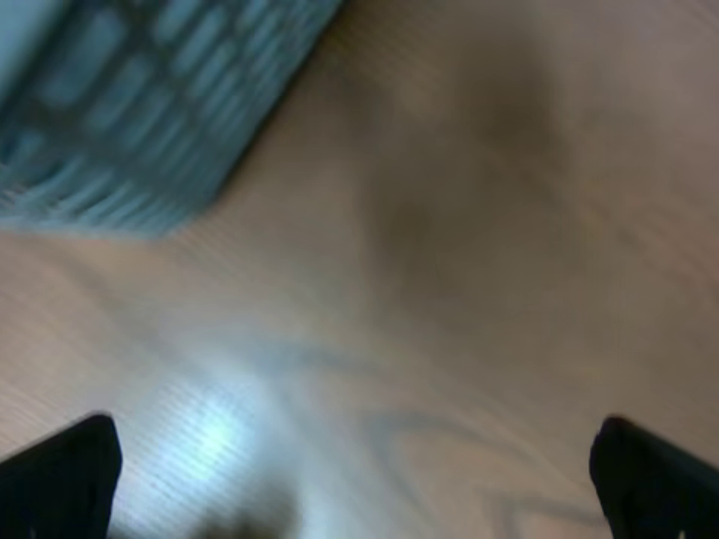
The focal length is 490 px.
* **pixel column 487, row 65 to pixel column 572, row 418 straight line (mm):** 279
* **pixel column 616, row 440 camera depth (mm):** 88
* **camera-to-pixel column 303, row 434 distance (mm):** 350
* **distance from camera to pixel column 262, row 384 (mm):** 352
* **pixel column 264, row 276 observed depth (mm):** 359
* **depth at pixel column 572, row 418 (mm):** 361
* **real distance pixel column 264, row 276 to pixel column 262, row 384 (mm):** 78
